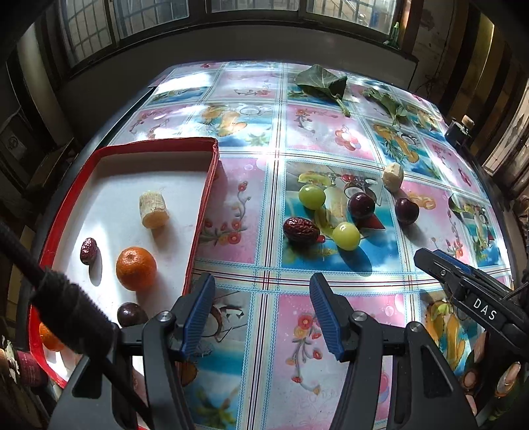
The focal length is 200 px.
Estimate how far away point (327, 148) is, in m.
0.245
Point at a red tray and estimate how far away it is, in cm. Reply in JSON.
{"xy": [201, 211], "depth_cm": 15.9}
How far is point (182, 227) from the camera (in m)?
0.183
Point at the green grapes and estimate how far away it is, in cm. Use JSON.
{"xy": [346, 235], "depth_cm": 16.3}
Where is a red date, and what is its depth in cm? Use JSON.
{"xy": [300, 228], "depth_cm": 16.7}
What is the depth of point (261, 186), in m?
0.211
